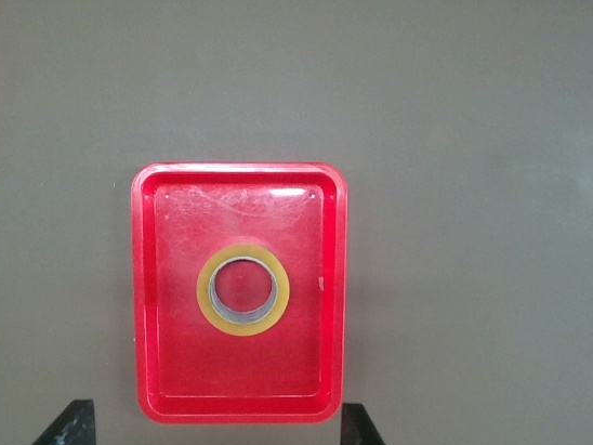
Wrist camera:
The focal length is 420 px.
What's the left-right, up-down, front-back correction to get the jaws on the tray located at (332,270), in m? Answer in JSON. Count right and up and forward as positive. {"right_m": 0.121, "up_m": 0.004, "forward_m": 0.374}
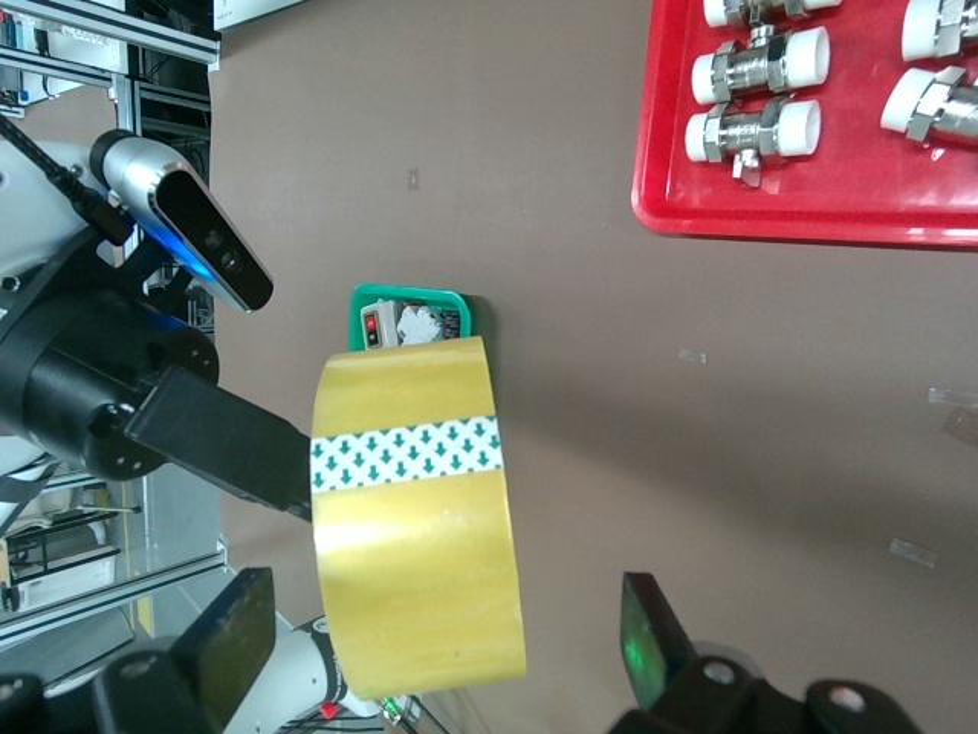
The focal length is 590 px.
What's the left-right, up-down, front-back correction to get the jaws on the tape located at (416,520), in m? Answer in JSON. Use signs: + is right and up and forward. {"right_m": -0.009, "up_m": 0.023, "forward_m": -0.012}
